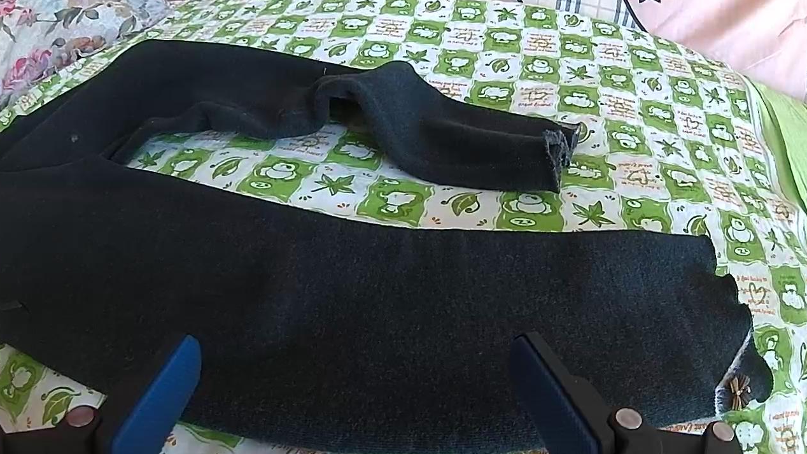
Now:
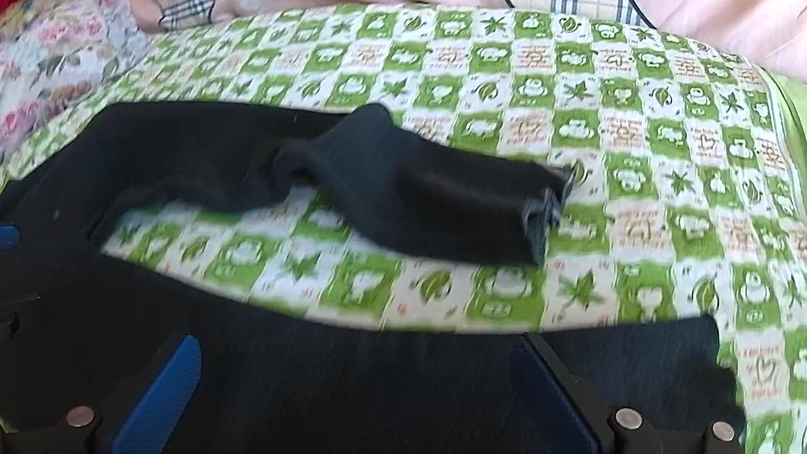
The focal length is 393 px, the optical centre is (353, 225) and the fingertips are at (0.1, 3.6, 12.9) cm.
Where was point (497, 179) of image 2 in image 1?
[512, 129]
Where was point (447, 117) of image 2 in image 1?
[463, 82]
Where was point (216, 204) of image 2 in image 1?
[250, 129]
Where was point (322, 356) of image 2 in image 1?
[365, 255]
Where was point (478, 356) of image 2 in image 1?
[515, 250]
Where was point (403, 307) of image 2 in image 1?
[438, 218]
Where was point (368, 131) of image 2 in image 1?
[400, 78]
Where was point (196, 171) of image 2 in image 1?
[231, 99]
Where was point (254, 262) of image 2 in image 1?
[289, 179]
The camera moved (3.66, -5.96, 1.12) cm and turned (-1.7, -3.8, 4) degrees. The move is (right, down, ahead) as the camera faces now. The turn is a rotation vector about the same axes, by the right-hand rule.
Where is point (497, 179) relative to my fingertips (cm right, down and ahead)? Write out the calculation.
Match in image 1: (512, 129)
Lens distortion: too large to triangulate
Estimated depth ≈ 25.4 cm
Right of the camera ≈ 9.8 cm
Down from the camera ≈ -3.1 cm
Offset = (right, down, depth) - fingertips = (9.8, -3.1, 25.4) - (0.1, 3.6, 12.9) = (9.7, -6.7, 12.5) cm
Would the fingertips close on that exact spot? no
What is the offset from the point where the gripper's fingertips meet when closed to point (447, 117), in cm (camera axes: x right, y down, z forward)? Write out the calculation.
Match in image 1: (463, 82)
Lens distortion: too large to triangulate
Estimated depth ≈ 31.7 cm
Right of the camera ≈ 7.9 cm
Down from the camera ≈ -9.1 cm
Offset = (right, down, depth) - fingertips = (7.9, -9.1, 31.7) - (0.1, 3.6, 12.9) = (7.8, -12.7, 18.8) cm
Would the fingertips close on that exact spot? no
